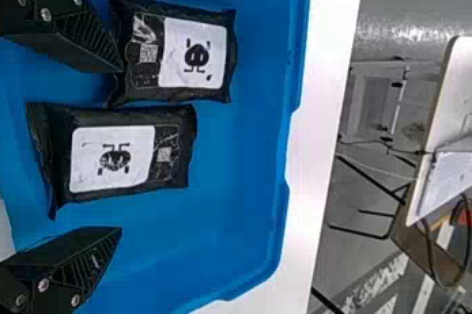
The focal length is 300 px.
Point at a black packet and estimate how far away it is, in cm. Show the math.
Pixel: (113, 152)
Endpoints: (40, 161), (189, 161)
Apparent size = 189 - 40 = 149 px
Actual size ≈ 12.4 cm
Distance from the camera = focal length * actual size / apparent size = 300 * 12.4 / 149 = 25.0 cm
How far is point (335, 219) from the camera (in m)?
2.14
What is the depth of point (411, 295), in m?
4.10
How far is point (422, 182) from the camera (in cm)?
92.0
